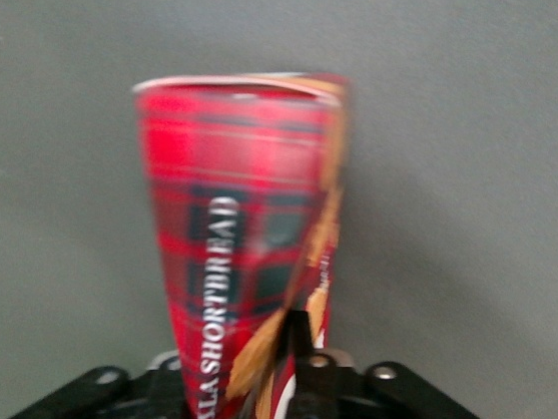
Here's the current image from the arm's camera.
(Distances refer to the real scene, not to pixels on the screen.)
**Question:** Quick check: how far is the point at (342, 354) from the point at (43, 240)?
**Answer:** 18.2 cm

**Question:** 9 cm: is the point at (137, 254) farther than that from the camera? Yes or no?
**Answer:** yes

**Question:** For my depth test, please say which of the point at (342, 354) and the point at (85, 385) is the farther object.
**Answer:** The more distant is the point at (342, 354).

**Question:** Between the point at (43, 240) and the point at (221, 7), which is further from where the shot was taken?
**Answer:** The point at (43, 240).

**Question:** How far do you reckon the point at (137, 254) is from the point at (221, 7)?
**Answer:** approx 13.5 cm

